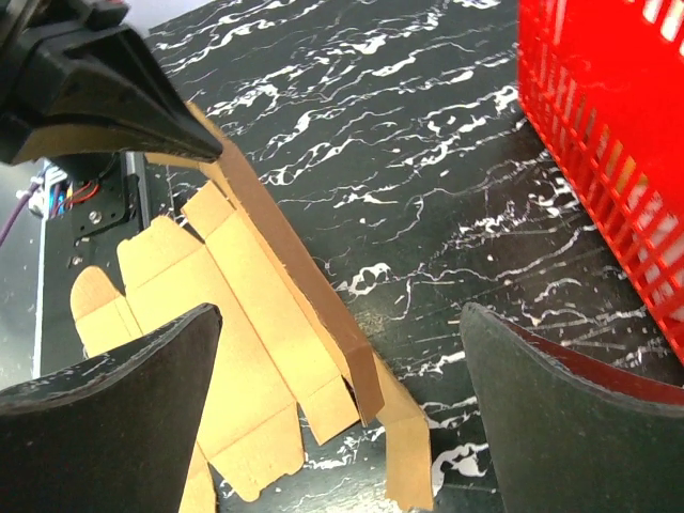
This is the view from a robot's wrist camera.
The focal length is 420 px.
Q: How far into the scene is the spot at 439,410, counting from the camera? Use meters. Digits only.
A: 0.329
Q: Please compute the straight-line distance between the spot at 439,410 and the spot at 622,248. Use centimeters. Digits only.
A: 19.1
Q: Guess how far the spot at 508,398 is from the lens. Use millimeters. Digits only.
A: 107
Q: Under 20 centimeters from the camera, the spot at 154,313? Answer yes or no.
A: No.
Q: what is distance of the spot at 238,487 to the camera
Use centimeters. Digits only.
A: 33.4
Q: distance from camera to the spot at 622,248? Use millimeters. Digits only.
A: 323
